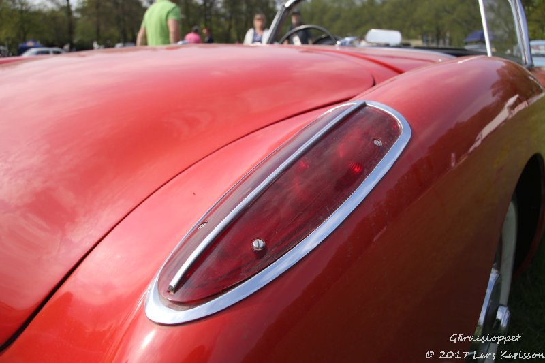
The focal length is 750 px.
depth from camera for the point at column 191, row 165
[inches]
68 in

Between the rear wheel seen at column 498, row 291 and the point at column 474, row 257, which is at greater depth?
the rear wheel seen at column 498, row 291

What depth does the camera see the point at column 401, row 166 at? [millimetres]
1627 mm

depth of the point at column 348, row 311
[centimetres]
153 cm

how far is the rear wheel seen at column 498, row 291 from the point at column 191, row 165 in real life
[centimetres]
99 cm

